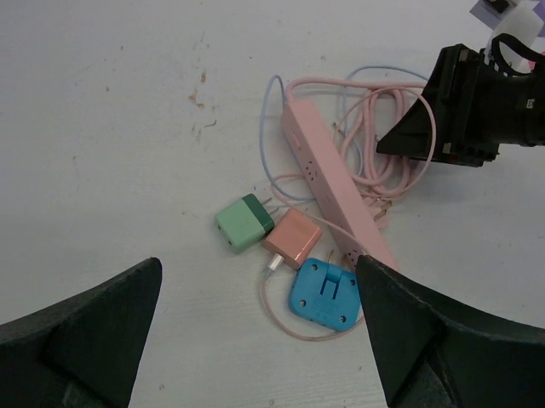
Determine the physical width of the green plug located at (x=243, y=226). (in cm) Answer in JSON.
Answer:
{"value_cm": 4.6}
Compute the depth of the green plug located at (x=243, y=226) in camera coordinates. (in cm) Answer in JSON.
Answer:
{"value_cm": 30.8}
